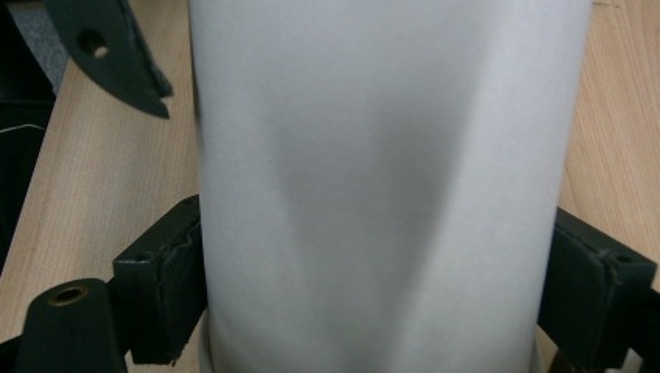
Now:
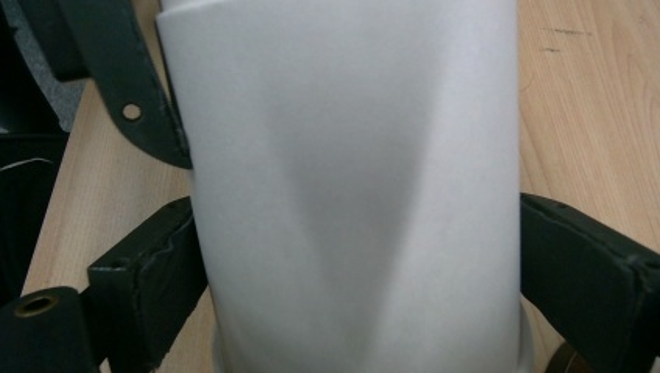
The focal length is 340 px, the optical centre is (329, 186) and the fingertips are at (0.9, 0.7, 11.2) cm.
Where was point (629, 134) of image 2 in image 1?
[653, 114]
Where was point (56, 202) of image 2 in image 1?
[43, 166]
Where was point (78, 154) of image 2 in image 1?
[67, 116]
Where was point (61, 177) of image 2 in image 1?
[48, 141]
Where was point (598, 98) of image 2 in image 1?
[622, 75]
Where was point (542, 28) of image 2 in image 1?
out of view
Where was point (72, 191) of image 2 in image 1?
[59, 155]
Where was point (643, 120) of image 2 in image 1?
out of view
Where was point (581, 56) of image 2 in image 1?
[607, 30]
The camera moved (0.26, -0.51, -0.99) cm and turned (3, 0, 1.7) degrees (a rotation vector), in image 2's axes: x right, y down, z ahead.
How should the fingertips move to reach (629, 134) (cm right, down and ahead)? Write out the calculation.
In image 1: (653, 114)
Lens distortion: small
Without the rotation = (653, 114) rotated by (-3, 0, -1.7) degrees = (648, 123)
Disparity in x = 648 − 629 = 19 px
Pixels from centre = 648 − 329 = 319 px
Depth = (focal length × move right − pixels from centre × move ahead) ÷ disparity = (340 × 0.26 − 319 × (-0.99)) ÷ 19 = (88.4 − (-315.81)) ÷ 19 = 404.21 ÷ 19 = 21.3 cm
Right of the camera ≈ 19.0 cm
Down from the camera ≈ -3.3 cm
Offset = (right, down, depth) − fingertips = (19.0, -3.3, 21.3) − (0.9, 0.7, 11.2) = (18.1, -4.0, 10.1) cm
Between the fingers? no
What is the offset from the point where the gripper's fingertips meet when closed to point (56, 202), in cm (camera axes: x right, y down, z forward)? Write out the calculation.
In image 1: (43, 166)
Lens distortion: small
Without the rotation = (43, 166) rotated by (-3, 0, -1.7) degrees = (43, 192)
Disparity in x = 43 − 56 = -13 px
Pixels from centre = 43 − 329 = -286 px
Depth = (focal length × move right − pixels from centre × move ahead) ÷ disparity = (340 × 0.26 − (-286) × (-0.99)) ÷ (-13) = (88.4 − 283.14) ÷ (-13) = -194.74 ÷ (-13) = 15.0 cm
Right of the camera ≈ -12.2 cm
Down from the camera ≈ 0.8 cm
Offset = (right, down, depth) − fingertips = (-12.2, 0.8, 15.0) − (0.9, 0.7, 11.2) = (-13.1, 0.1, 3.8) cm
Between the fingers? no
